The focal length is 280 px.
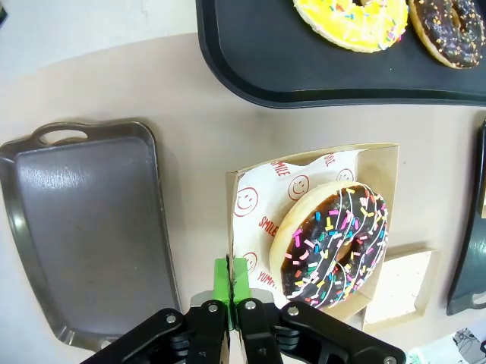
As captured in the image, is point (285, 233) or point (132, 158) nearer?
point (285, 233)

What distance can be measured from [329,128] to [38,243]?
0.480 meters

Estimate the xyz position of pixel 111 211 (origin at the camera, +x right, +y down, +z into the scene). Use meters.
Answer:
(-0.181, 0.036, 0.348)

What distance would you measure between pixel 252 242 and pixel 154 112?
237mm

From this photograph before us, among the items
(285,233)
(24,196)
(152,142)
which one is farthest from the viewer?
(24,196)

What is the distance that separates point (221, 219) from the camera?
1.164 feet

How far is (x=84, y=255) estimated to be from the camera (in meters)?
0.365

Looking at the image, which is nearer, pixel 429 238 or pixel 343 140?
pixel 343 140

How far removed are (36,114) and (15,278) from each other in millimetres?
332

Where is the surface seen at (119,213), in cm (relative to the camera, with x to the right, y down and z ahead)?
(-16.8, 3.8, 34.9)

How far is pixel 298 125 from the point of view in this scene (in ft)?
1.075

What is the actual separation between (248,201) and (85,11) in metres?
0.364

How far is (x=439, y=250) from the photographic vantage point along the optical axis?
0.378 meters

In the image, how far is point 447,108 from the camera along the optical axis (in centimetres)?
32.1

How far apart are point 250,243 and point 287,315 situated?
0.204ft

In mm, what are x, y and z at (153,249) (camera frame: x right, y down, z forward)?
(-124, 89, 363)

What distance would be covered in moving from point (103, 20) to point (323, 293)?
1.302 ft

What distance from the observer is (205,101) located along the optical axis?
0.319 meters

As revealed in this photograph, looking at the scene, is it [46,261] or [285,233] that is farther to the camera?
[46,261]

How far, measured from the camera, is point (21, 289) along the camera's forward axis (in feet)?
1.286

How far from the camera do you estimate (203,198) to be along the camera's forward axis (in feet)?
1.140

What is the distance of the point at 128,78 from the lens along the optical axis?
0.309 metres

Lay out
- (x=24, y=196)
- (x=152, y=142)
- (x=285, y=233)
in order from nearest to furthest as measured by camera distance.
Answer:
(x=285, y=233) < (x=152, y=142) < (x=24, y=196)
